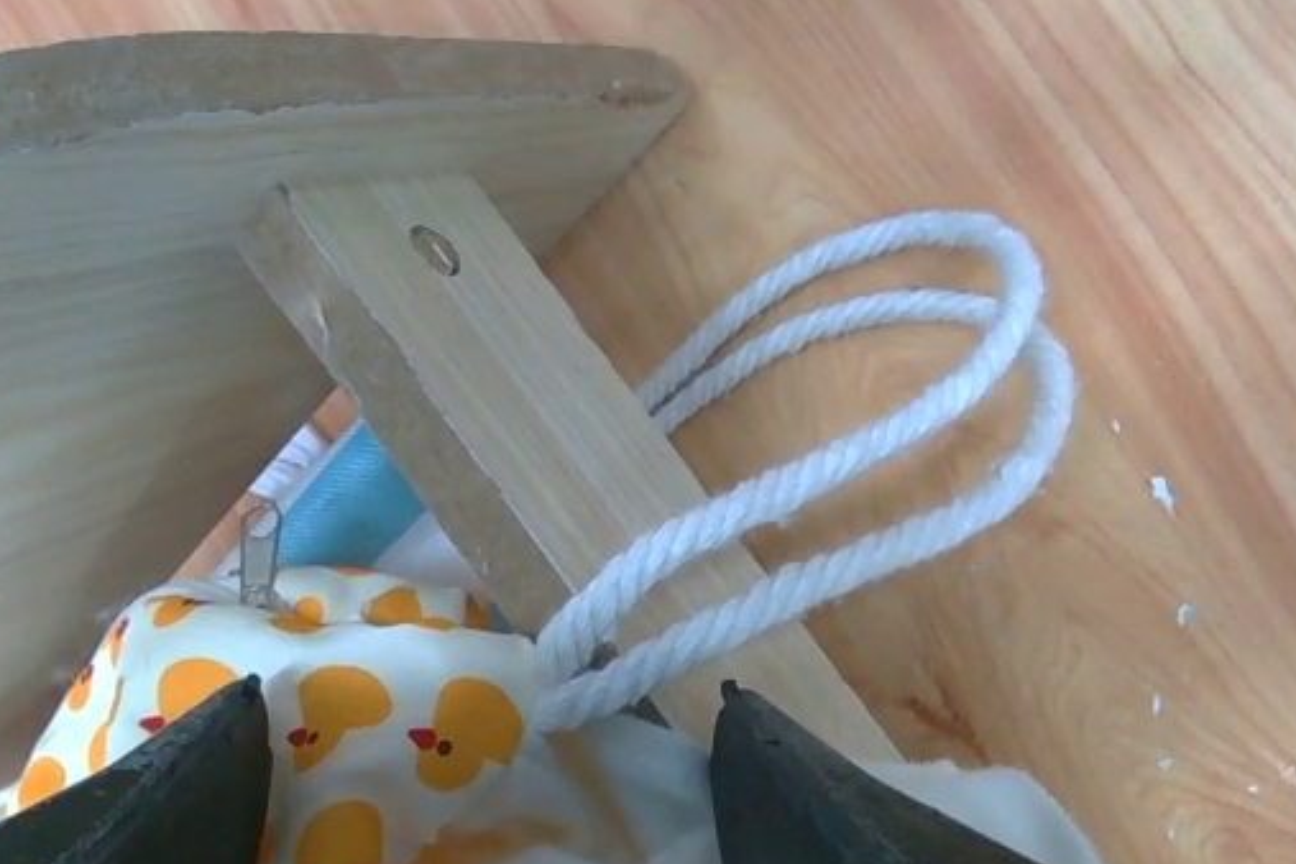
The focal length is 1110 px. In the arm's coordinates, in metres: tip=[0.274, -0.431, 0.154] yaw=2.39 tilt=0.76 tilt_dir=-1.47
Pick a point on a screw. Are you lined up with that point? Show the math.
Screw: at (430, 244)
Where the gripper would land, going straight down: (490, 702)
Offset right in the picture: about -0.038 m
Offset up in the picture: about 0.052 m
Picture right, in the arm's axes = (cos(yaw), sin(yaw)) = (cos(2.39), sin(2.39)) = (-0.731, 0.683)
Picture up, in the arm's axes = (-sin(yaw), cos(yaw)) = (-0.683, -0.731)
Move = offset right * picture right + offset up * picture up = -0.038 * (-0.731, 0.683) + 0.052 * (-0.683, -0.731) = (-0.008, -0.064) m
Target = tip + move = (0.274, -0.431) + (-0.008, -0.064) = (0.266, -0.495) m
Length of the move = sqrt((-0.008)^2 + (-0.064)^2) = 0.064 m
Lined up (within 0.02 m)? 0.064 >= 0.02, so no
